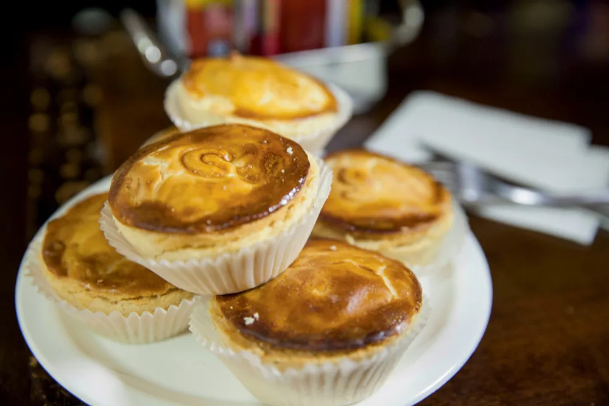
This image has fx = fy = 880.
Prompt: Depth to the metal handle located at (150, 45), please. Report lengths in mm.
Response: 517 mm.

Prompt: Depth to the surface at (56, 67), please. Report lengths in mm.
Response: 553 mm.

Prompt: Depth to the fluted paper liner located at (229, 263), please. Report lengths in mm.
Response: 274 mm.

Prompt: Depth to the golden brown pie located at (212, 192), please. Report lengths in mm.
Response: 279 mm.

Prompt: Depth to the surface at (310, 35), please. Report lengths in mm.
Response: 501 mm.

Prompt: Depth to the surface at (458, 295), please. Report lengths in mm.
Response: 328 mm.

